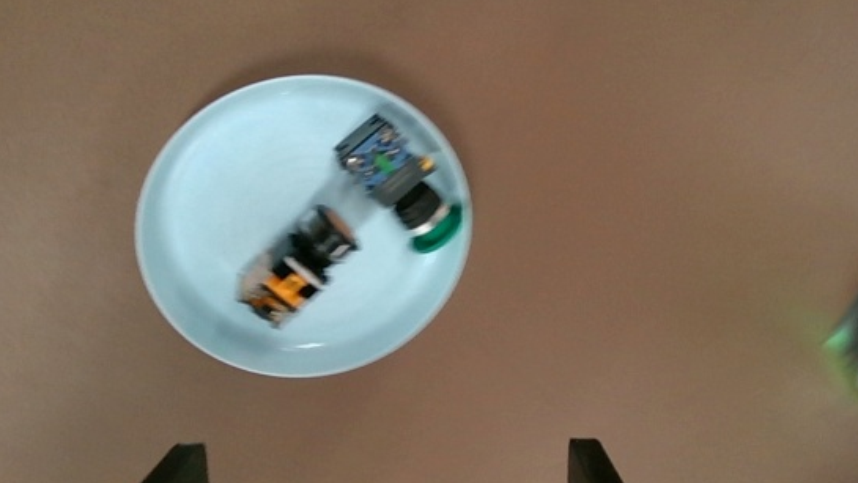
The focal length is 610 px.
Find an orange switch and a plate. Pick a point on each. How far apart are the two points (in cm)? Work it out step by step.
Orange switch: at (295, 280), depth ≈ 33.1 cm
Plate: at (207, 183), depth ≈ 33.7 cm
Gap across the image ≈ 7.3 cm
Depth gap = 33.7 − 33.1 = 0.6 cm
Straight-line distance = √(gap across the image² + depth gap²) = √(7.3² + 0.6²) = 7.3 cm
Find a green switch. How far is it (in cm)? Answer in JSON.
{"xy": [400, 176], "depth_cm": 33.5}
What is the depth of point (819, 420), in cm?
57.6
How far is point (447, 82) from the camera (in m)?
0.36
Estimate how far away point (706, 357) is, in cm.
50.2
